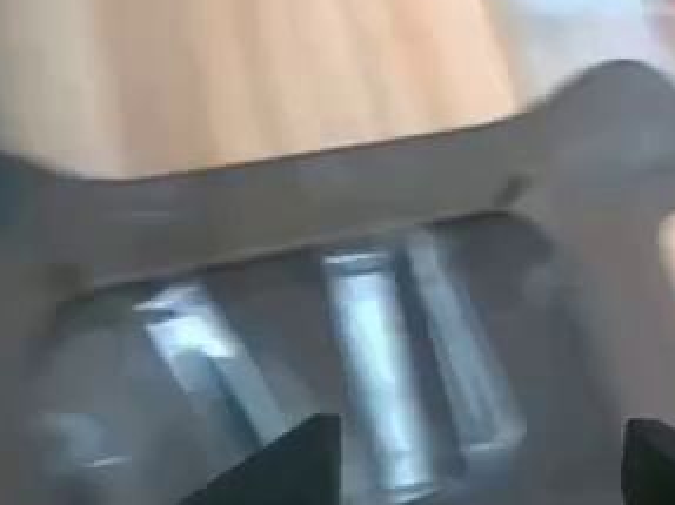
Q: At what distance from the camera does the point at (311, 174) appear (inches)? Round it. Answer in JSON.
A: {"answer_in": 9}
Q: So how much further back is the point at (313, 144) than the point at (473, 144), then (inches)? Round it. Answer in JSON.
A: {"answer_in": 2}
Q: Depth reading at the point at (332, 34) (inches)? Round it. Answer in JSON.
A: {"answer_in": 11}
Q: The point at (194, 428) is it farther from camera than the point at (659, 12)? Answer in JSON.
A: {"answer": false}
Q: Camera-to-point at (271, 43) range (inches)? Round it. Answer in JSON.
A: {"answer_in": 11}
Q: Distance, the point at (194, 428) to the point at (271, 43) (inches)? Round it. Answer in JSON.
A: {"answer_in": 5}
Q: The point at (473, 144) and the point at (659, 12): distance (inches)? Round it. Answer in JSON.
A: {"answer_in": 5}
